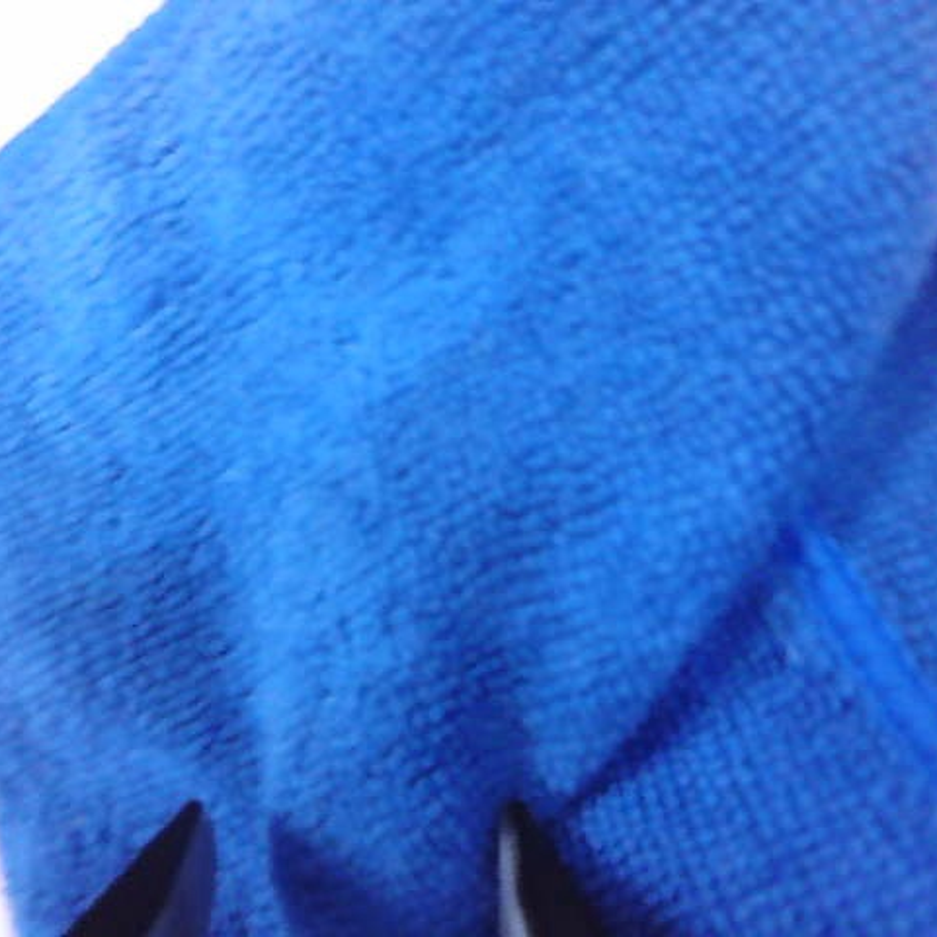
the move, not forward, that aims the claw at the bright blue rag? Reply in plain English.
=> 7 millimetres to the right and 37 millimetres up to line up with the bright blue rag.
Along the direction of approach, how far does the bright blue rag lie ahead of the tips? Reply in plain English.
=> Approx. 22 millimetres.
